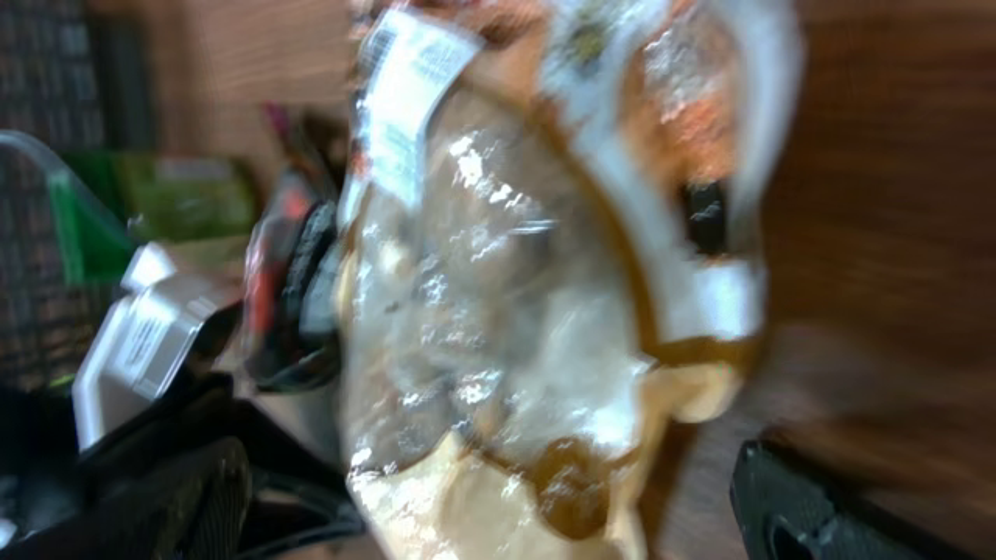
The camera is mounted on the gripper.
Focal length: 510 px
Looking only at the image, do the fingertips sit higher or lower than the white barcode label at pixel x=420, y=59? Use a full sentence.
The fingertips are lower in the image.
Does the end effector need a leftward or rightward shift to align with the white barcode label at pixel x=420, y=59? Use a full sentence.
To grasp the white barcode label at pixel x=420, y=59, the jaws have to slide left.
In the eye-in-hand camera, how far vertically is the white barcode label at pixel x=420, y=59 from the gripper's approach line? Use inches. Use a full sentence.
In the tool frame, the up-or-down offset from the tool line to the white barcode label at pixel x=420, y=59 is 2.7 in up.
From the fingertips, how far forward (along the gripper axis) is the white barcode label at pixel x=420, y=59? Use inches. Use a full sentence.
The approach-axis offset between the TCP and the white barcode label at pixel x=420, y=59 is 1.9 in.
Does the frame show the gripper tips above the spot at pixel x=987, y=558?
Yes.
